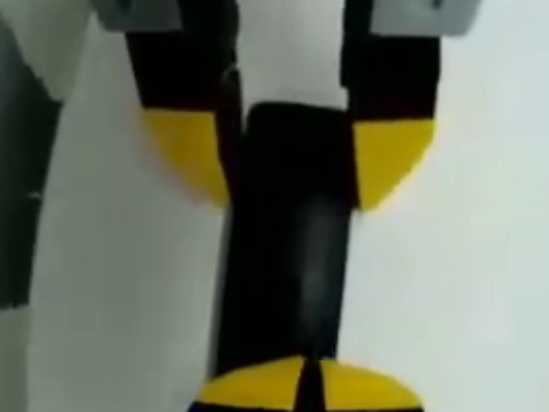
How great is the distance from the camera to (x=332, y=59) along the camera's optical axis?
15.5 cm

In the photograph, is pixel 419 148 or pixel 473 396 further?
pixel 473 396

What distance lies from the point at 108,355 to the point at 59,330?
0.023 meters

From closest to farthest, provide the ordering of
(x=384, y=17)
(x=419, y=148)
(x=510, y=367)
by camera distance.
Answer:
(x=384, y=17) → (x=419, y=148) → (x=510, y=367)

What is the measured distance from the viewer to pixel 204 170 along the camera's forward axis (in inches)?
5.06

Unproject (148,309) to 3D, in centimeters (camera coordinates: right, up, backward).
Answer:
(-4.5, -3.8, -15.0)

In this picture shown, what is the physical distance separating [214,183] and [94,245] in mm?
58

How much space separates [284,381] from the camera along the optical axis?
96 mm

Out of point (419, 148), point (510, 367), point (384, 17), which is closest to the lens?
point (384, 17)

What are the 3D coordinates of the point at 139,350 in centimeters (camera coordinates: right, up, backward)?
(-4.9, -5.4, -14.9)

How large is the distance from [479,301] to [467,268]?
1.3 cm

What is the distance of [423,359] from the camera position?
0.138m

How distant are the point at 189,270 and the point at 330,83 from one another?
0.083m

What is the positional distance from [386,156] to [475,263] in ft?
0.194

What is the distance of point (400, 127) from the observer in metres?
0.104

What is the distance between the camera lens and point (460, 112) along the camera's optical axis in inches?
5.79

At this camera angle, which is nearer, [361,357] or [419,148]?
[419,148]

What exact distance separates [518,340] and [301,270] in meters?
0.083

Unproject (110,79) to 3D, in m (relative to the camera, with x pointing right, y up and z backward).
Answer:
(-0.067, 0.049, -0.164)

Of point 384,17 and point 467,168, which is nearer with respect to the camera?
point 384,17

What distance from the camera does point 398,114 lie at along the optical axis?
102mm

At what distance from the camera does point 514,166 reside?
0.142 meters

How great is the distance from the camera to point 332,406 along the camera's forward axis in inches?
3.31
